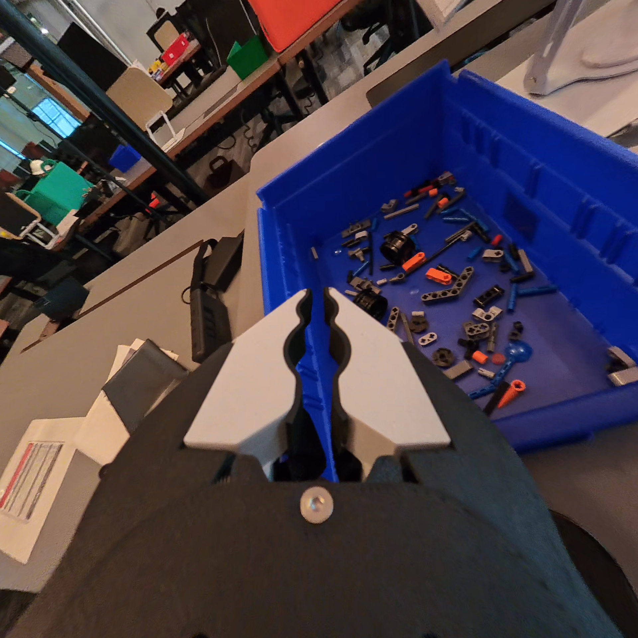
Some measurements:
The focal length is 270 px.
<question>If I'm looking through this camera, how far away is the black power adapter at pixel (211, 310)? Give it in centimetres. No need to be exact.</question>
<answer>40 cm</answer>
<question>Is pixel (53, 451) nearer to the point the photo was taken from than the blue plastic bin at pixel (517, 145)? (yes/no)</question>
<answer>no</answer>
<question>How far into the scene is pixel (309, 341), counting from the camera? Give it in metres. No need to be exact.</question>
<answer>0.23 m</answer>
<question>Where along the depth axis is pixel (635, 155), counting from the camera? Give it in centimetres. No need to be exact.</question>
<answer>12 cm</answer>
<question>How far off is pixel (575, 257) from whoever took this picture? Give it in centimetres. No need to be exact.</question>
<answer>17 cm</answer>
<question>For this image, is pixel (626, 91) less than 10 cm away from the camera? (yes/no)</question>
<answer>no</answer>
